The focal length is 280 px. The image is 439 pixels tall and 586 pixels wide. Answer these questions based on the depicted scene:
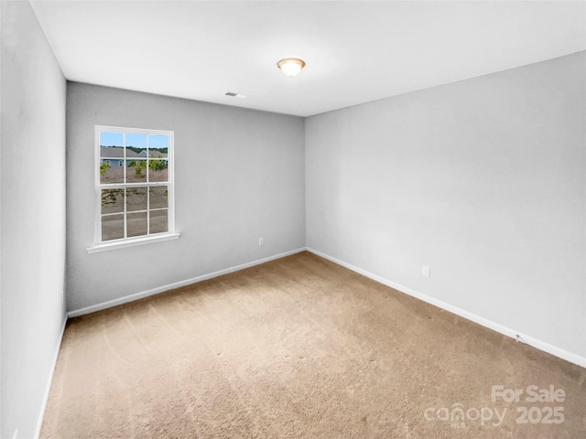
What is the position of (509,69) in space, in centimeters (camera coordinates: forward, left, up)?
(259, -200, 138)

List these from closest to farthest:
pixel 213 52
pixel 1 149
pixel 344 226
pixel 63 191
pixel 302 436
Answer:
pixel 1 149
pixel 302 436
pixel 213 52
pixel 63 191
pixel 344 226

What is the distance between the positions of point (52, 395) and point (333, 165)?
4.13 m

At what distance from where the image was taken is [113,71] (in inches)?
104

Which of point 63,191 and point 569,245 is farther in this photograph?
point 63,191

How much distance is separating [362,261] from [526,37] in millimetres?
3044

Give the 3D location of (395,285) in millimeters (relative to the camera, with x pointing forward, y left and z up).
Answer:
(3783, -1379, -896)

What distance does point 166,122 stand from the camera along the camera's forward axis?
11.7 ft

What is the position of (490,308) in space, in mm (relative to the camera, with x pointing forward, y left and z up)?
(2863, -2017, -912)

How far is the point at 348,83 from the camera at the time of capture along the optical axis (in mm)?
3062

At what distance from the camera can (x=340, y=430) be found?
1742 mm

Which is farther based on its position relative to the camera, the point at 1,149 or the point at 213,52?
the point at 213,52

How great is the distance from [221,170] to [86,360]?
8.84 feet

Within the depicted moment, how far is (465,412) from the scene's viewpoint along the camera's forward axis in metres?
1.88

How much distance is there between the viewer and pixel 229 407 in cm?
192

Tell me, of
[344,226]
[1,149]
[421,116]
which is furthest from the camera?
[344,226]

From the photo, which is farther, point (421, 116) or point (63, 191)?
point (421, 116)

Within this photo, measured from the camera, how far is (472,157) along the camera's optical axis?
9.50 ft

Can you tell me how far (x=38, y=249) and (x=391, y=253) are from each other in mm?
3606

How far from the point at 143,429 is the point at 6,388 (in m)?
0.86

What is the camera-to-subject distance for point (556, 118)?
2.35 meters

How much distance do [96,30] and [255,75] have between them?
1307mm

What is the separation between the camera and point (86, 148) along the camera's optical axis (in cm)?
304
